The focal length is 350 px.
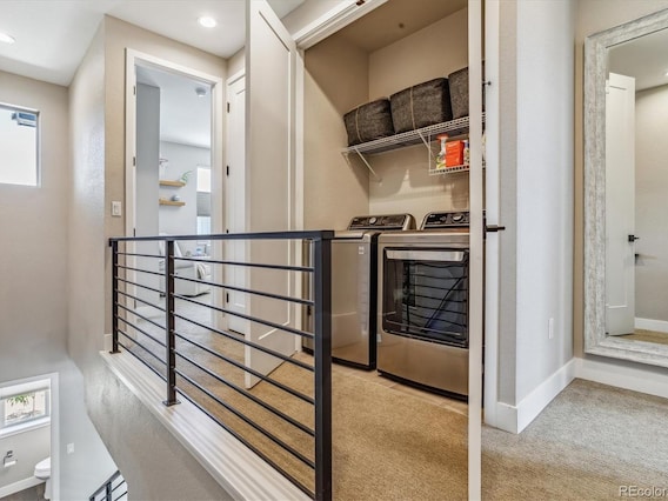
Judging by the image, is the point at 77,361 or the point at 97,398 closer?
the point at 97,398

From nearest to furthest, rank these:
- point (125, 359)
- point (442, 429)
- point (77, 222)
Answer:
1. point (442, 429)
2. point (125, 359)
3. point (77, 222)

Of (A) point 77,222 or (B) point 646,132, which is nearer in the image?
(B) point 646,132

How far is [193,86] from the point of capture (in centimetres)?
398

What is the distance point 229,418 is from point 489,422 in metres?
1.27

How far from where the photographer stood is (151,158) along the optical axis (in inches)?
152

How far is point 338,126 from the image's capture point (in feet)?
9.74

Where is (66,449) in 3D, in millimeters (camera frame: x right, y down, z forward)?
(-3550, 2638, 4500)

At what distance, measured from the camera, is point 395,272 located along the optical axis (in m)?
2.30

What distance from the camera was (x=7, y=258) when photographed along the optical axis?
3.66m

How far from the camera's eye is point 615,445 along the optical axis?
159cm

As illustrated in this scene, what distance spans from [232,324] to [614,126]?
328 cm

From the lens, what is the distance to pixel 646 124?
2.26 metres

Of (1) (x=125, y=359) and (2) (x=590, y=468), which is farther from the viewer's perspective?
(1) (x=125, y=359)

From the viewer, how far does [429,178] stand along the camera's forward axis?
2.80 meters

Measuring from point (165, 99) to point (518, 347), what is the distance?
4.63 meters

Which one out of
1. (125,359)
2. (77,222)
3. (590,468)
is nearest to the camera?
(590,468)

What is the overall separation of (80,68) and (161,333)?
2764 mm

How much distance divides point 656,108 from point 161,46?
3.63 meters

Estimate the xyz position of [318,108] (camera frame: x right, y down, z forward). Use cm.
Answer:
(-13, -112, 278)

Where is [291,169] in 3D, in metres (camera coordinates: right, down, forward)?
(-0.31, -0.58, 2.53)

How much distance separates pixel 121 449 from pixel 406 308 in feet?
6.90

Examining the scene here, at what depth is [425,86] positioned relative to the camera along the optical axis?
242cm
